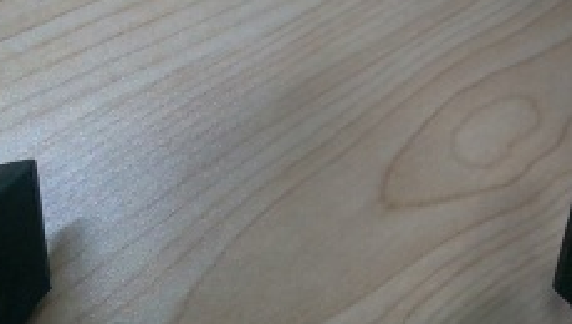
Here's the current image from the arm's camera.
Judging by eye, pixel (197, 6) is 12.2 centimetres from the camera.
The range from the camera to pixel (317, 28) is 12.4 centimetres.
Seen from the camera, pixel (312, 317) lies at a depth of 9.8 centimetres.
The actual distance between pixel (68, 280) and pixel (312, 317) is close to 4.4 centimetres.
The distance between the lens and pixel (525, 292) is 10.5 centimetres.
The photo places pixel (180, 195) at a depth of 10.3 centimetres.
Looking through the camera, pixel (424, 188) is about 11.2 centimetres away.
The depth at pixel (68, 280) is 9.4 centimetres.
